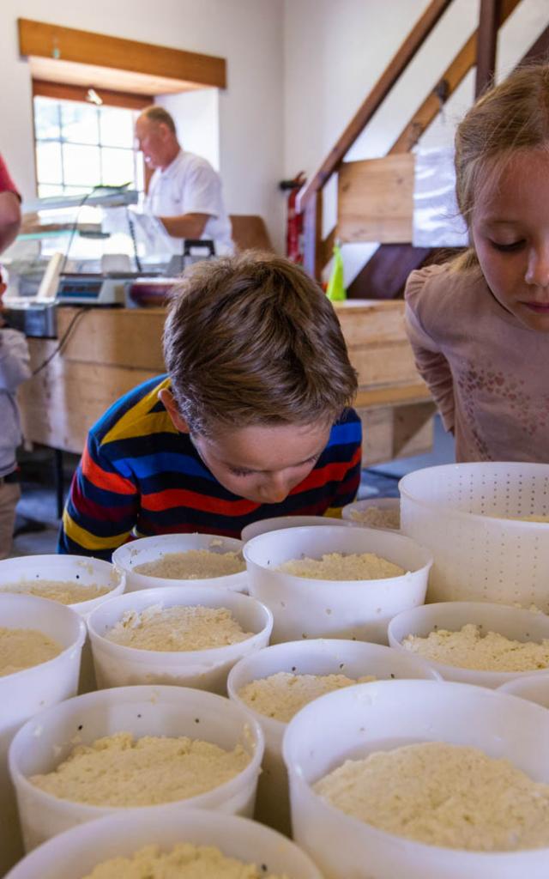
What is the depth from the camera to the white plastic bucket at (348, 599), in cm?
75.1
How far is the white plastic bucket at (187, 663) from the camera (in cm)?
65.2
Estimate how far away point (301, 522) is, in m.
0.977
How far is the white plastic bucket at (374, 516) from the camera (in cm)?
112.9
